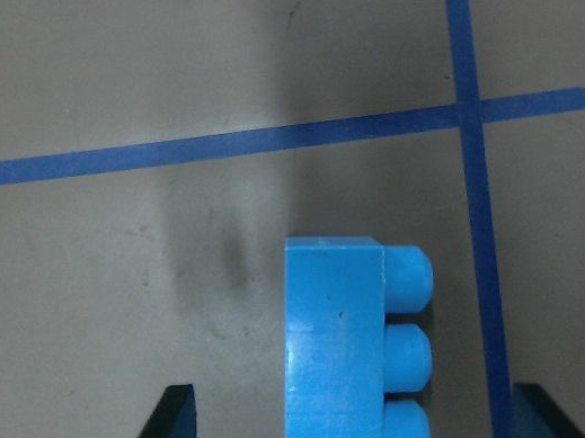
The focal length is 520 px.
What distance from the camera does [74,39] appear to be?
0.714 ft

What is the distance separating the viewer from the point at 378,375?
0.198m

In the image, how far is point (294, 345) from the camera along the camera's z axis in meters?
0.197

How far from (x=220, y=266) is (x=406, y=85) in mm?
111

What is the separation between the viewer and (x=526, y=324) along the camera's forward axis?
0.227 m

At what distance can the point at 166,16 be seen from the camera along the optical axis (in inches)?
8.53

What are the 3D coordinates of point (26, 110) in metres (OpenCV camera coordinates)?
(-0.110, -0.045, 0.220)

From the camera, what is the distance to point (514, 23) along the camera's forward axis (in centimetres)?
21.6

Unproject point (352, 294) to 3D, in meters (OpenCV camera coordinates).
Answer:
(0.022, 0.028, 0.195)

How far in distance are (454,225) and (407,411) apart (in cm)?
7.9

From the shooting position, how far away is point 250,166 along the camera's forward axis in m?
0.222

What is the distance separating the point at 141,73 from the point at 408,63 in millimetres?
112

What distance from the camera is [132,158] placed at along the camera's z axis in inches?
8.73

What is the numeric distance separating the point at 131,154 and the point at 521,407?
6.75 inches

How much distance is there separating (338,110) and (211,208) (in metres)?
0.068

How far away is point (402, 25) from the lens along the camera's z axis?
21.6 cm

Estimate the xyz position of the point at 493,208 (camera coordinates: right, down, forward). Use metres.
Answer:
(0.087, -0.004, 0.223)

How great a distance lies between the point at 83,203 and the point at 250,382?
104 mm
